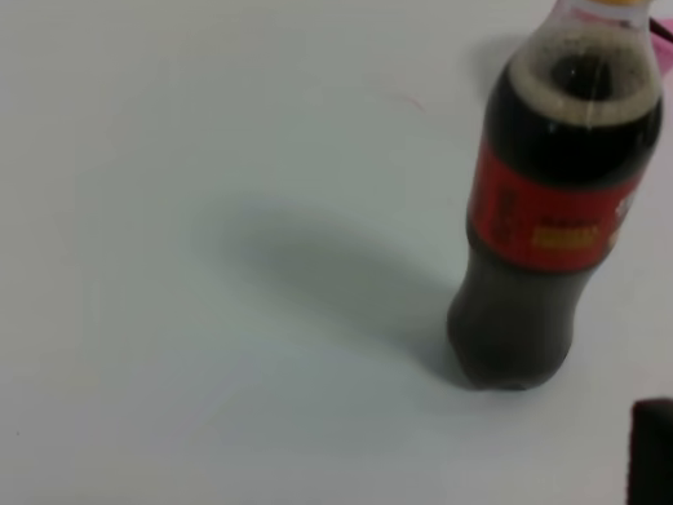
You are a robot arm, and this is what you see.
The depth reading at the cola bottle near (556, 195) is 28.1 centimeters.
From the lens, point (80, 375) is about 39.4 centimeters away.
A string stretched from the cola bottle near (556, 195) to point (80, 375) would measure 24.9 centimeters.
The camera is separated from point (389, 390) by 39.1 centimeters.
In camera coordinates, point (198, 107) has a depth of 53.6 centimeters.
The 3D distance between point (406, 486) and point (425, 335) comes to 8.5 centimeters.
